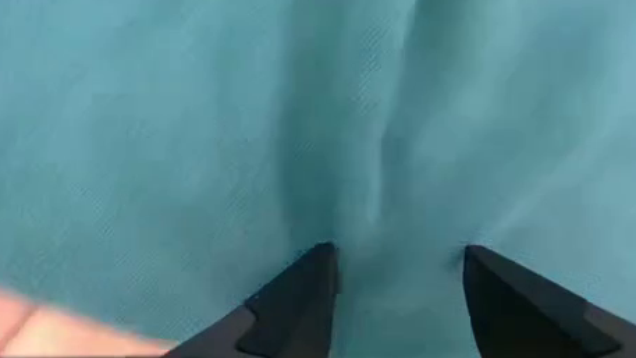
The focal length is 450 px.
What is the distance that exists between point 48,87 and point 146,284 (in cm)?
5.4

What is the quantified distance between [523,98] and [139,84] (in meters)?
0.100

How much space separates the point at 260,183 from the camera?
11.8 cm

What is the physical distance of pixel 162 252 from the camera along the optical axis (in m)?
0.119

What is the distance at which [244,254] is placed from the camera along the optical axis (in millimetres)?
120

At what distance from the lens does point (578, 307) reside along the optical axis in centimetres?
6.9

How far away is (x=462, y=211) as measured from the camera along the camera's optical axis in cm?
11.8

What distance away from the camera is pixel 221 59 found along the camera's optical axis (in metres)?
0.117

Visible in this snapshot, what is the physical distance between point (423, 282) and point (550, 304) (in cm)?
5.0

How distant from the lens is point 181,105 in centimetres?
11.8

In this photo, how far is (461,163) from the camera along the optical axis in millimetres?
117

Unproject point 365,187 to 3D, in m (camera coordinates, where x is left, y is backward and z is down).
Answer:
(-0.012, -0.115, 0.002)

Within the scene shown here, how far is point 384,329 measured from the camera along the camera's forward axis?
0.120 metres

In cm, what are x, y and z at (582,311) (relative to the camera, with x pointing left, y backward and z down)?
(-4.2, -6.7, 2.1)

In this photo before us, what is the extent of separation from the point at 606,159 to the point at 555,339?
78mm

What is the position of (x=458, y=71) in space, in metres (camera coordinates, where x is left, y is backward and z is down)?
(-0.037, -0.115, -0.028)

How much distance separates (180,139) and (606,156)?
11.5 centimetres

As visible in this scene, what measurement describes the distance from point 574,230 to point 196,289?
0.104 meters
